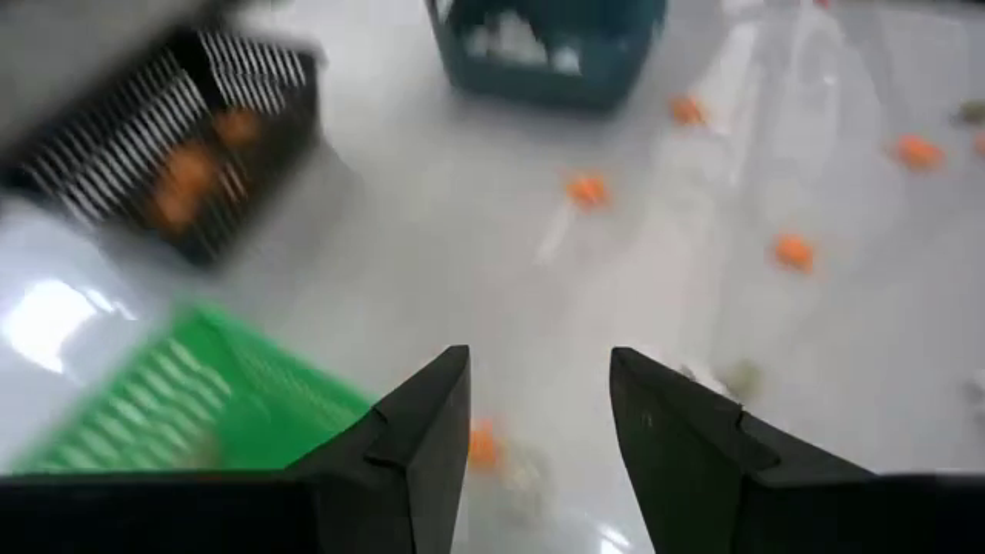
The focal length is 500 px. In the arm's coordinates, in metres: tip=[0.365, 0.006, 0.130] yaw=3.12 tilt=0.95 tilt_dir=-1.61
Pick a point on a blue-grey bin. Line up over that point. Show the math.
Blue-grey bin: pixel (547, 48)
Spot straight below the gripper: (511, 496)
Offset right in the picture ≈ 0.030 m
Offset up in the picture ≈ 0.315 m
Picture right, in the arm's axes = (cos(yaw), sin(yaw)) = (cos(3.12), sin(3.12)) = (-1.000, 0.022)
Picture up, in the arm's axes = (-sin(yaw), cos(yaw)) = (-0.022, -1.000)
Move = offset right · picture right + offset up · picture up = 0.030 · (-1.000, 0.022) + 0.315 · (-0.022, -1.000) = (-0.037, -0.314) m
New position = tip + move = (0.365, 0.006) + (-0.037, -0.314) = (0.328, -0.308) m
Length of the move = √((-0.037)² + (-0.314)²) = 0.316 m
Lined up before moving (within 0.02 m)? 0.316 ≥ 0.02, so no
